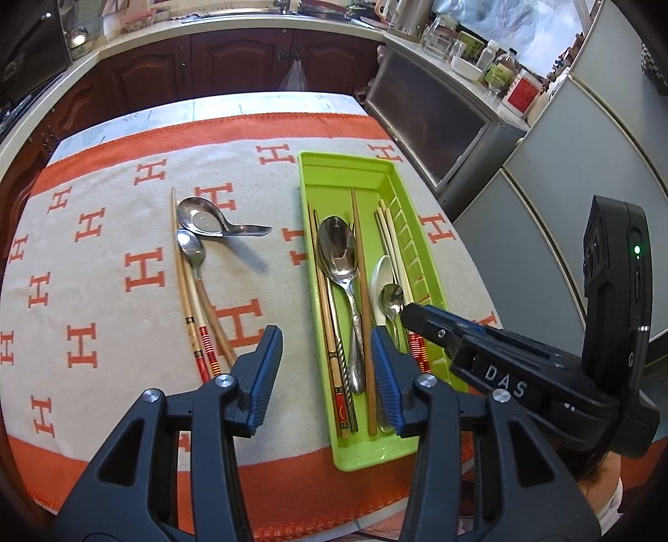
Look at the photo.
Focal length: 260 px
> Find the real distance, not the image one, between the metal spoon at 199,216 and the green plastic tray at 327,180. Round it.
0.15 metres
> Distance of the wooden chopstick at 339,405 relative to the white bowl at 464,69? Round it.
0.89 metres
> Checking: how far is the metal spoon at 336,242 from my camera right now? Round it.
0.23 metres
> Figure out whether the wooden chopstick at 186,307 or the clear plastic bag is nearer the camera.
the wooden chopstick
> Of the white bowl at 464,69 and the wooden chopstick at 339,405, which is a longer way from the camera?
the white bowl
